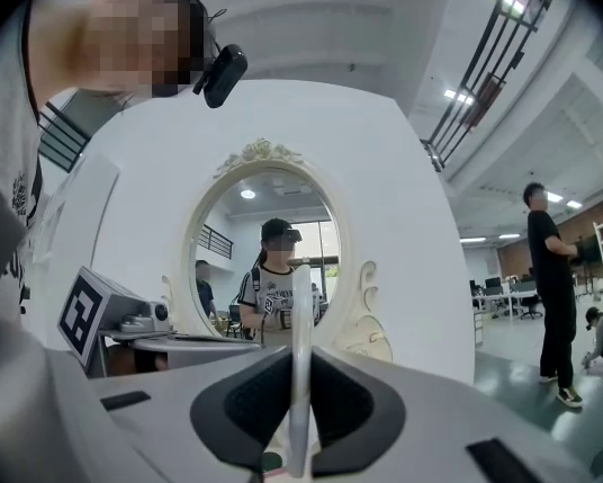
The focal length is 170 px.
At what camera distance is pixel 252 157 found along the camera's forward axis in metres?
0.521

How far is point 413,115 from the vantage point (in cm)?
278.3

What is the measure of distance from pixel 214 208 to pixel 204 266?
196mm

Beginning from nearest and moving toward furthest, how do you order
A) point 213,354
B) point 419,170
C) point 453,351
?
point 213,354, point 453,351, point 419,170

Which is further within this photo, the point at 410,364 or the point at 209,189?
the point at 209,189

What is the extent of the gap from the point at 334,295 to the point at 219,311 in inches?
12.88

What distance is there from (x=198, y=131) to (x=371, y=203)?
83.5 centimetres

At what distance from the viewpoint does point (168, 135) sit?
0.728 meters

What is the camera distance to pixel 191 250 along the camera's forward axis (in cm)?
48.5

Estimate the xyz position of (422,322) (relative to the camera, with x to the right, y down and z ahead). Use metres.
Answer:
(0.310, 0.201, 0.347)

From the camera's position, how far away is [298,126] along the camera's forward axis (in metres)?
0.590

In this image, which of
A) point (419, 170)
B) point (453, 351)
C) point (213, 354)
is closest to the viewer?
point (213, 354)

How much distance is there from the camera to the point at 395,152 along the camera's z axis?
0.529 m

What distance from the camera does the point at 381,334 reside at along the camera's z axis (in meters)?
0.331

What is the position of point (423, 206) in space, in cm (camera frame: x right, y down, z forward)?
(37.3, -11.4, 45.4)

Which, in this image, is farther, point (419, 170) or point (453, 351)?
point (419, 170)

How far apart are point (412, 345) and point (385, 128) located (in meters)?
0.745

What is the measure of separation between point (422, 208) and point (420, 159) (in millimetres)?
220

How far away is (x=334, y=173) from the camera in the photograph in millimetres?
505

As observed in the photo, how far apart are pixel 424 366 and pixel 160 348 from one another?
0.530m

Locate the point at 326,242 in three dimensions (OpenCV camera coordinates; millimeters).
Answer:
(67, 2, 446)

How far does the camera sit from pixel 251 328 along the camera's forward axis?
0.417 metres

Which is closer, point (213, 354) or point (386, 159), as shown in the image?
point (213, 354)
